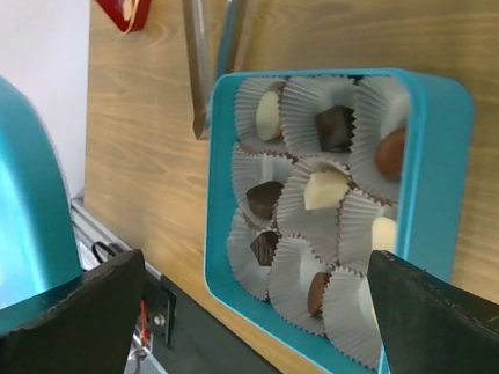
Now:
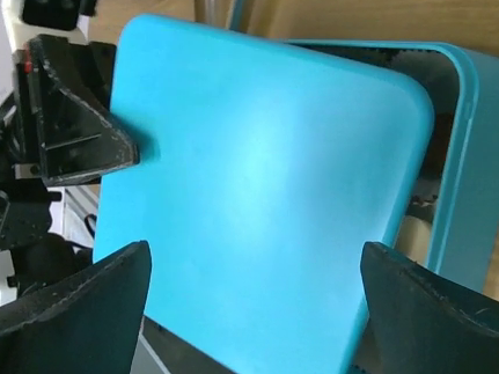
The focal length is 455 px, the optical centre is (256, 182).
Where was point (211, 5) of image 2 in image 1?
[201, 42]
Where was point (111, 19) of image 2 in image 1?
[111, 58]
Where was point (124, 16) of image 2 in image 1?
[123, 55]
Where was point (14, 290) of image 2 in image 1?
hidden
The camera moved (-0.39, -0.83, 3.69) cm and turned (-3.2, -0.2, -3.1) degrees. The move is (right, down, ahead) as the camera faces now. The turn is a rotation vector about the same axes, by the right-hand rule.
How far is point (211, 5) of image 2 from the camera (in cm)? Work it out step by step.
In image 1: (201, 42)
Lens distortion: small
Corrected for the turn = (201, 42) rotated by (3.2, 0.2, 3.1) degrees = (210, 11)
Disparity in y = 11 - 5 = 6 px, too small to triangulate
Depth by eye: about 40.5 cm
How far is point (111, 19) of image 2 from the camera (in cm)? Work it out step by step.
In image 1: (111, 58)
Lens distortion: small
Corrected for the turn = (111, 58) rotated by (3.2, 0.2, 3.1) degrees = (118, 23)
Disparity in x = 118 - 111 = 7 px, too small to triangulate
Depth by eye: about 65.9 cm
